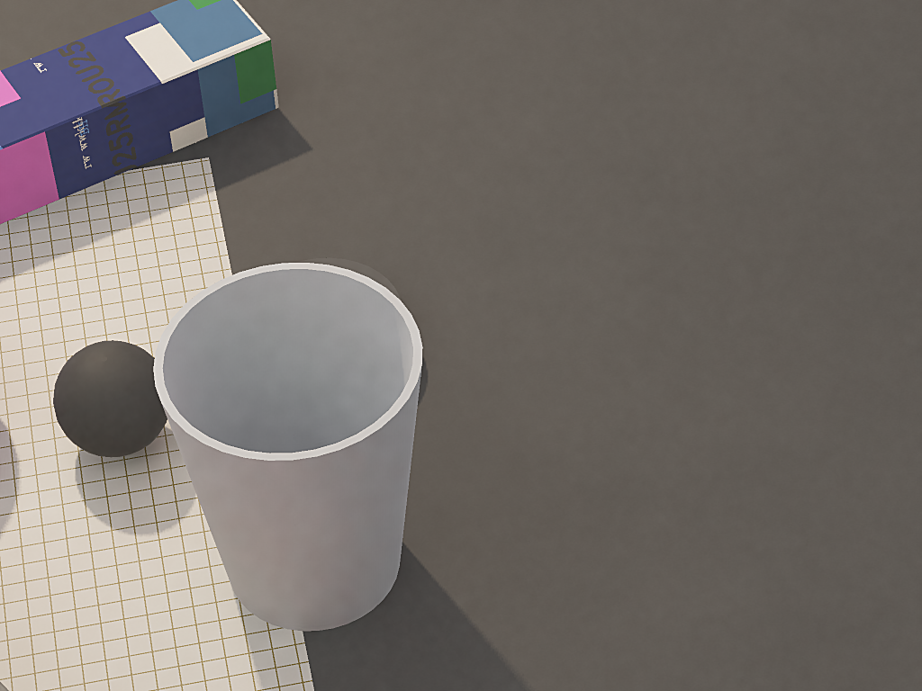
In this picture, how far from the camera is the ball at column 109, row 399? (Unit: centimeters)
89.6

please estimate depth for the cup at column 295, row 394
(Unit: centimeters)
87.5

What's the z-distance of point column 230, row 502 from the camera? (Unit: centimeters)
81.2

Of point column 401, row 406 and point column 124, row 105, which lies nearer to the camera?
point column 401, row 406

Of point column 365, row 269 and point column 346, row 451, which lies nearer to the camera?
point column 346, row 451

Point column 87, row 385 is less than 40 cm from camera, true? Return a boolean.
False

